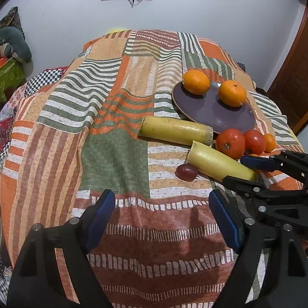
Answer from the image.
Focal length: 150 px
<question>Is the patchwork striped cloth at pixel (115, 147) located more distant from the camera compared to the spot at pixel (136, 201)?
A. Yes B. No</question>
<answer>A</answer>
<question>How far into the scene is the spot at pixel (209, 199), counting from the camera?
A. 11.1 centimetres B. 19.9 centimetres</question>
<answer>A</answer>
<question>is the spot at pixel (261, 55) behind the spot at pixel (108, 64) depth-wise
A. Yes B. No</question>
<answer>A</answer>
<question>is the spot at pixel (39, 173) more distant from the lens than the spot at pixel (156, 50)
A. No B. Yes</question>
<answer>A</answer>
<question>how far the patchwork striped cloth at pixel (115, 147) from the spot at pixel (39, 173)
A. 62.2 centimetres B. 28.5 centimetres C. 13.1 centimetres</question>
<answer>C</answer>
